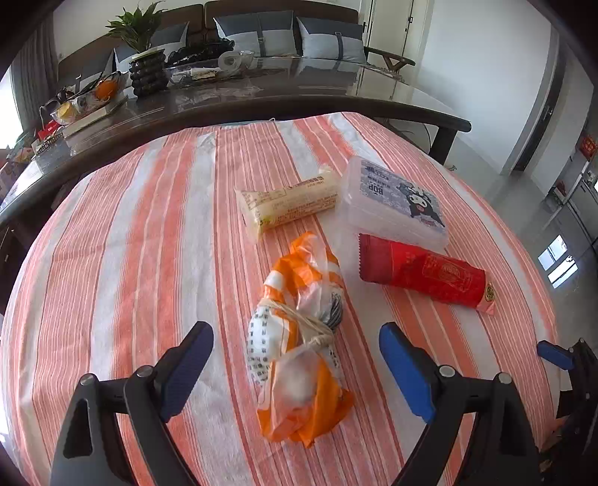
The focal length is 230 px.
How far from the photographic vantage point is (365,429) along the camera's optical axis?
0.317 ft

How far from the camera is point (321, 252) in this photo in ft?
0.394

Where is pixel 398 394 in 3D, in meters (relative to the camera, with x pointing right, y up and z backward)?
(0.062, -0.081, -0.108)

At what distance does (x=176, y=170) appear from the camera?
0.211 m

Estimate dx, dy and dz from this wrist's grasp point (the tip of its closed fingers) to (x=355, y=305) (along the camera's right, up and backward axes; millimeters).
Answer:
(39, 5, -10)

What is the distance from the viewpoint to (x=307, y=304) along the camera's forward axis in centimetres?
10.7

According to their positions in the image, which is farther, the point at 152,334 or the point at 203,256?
the point at 203,256

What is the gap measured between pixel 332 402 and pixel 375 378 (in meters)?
0.047

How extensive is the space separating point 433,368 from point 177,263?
16.3 cm

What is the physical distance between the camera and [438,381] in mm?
61

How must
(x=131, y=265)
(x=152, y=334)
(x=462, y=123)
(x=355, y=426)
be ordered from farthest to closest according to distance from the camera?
(x=462, y=123) → (x=131, y=265) → (x=152, y=334) → (x=355, y=426)

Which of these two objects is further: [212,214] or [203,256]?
[212,214]

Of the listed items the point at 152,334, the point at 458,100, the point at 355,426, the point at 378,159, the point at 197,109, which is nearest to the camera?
the point at 355,426

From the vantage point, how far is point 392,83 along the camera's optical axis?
522mm

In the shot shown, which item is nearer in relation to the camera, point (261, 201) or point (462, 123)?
point (261, 201)

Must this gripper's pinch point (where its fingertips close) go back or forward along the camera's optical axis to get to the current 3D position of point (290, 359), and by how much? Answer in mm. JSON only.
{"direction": "back", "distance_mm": 41}

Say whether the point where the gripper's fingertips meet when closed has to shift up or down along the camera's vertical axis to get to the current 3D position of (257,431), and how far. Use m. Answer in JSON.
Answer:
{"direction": "down", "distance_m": 0.056}

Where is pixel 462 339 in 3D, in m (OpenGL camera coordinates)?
(0.123, -0.059, -0.128)

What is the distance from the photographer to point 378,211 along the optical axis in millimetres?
138

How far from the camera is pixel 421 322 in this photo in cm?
13.6

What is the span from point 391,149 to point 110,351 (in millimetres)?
346

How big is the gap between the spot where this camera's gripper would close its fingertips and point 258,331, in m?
0.035

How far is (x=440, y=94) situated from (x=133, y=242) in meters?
2.797

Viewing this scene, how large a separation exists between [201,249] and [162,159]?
0.162 m

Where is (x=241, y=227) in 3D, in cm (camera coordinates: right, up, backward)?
(-4.0, 2.4, -17.0)

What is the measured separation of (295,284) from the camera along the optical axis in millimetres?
113

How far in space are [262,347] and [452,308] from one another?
0.468 ft
